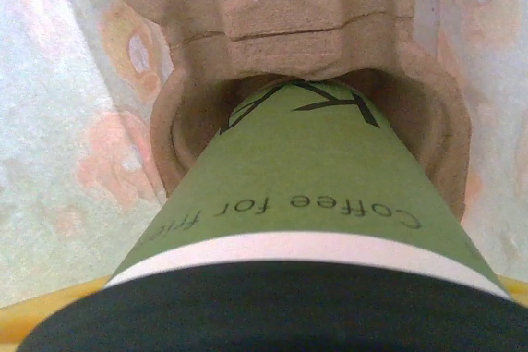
In which direction and by how much should the end effector translate sideways to align with the carrier located at (287, 18) in inches?
Answer:
Left by 0.1 inches.
Given the gripper's current pointing direction, how far ahead of the fingertips is the carrier located at (287, 18)?
A. 3.2 inches
B. 1.6 inches
C. 0.8 inches
Answer:
B. 1.6 inches
Work out how much the end effector should move sideways and vertically to point at the cup located at (305, 199).
A. right by 0.0 inches; up by 1.4 inches
B. right by 0.0 inches; down by 1.4 inches
Answer:
A. right by 0.0 inches; up by 1.4 inches
